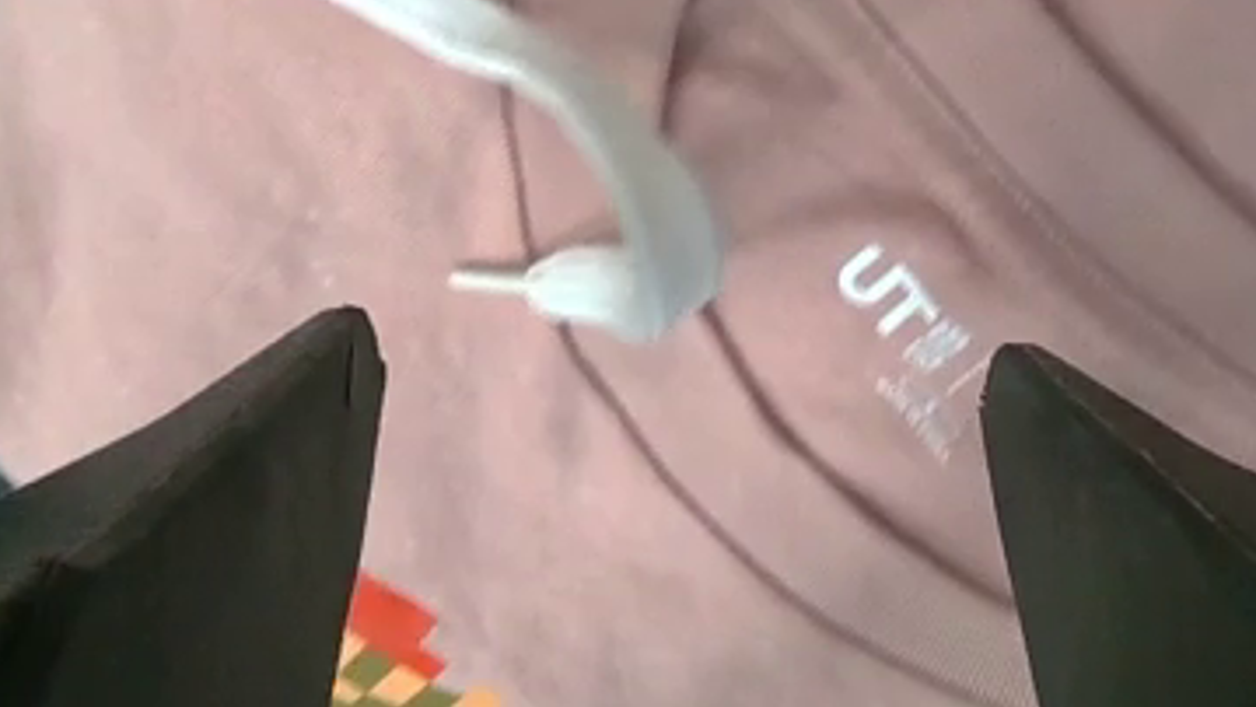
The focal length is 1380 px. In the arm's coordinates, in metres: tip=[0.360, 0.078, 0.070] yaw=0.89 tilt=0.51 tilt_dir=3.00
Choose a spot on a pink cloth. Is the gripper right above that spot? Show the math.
Pink cloth: at (1124, 106)
Spot straight below the gripper: (767, 179)
Gap right in the image ≈ 0.046 m
Gap up in the image ≈ 0.015 m
Image right, in the arm's axes = (cos(yaw), sin(yaw)) = (cos(0.89), sin(0.89)) = (0.629, 0.777)
Image up, in the arm's axes = (-sin(yaw), cos(yaw)) = (-0.777, 0.629)
Move = gap right × image right + gap up × image up = 0.046 × (0.629, 0.777) + 0.015 × (-0.777, 0.629) = (0.017, 0.045) m
New position = tip + move = (0.360, 0.078) + (0.017, 0.045) = (0.377, 0.123) m
Length of the move = √(0.017² + 0.045²) = 0.048 m
Lined up (within 0.02 m)? 0.048 ≥ 0.02, so no
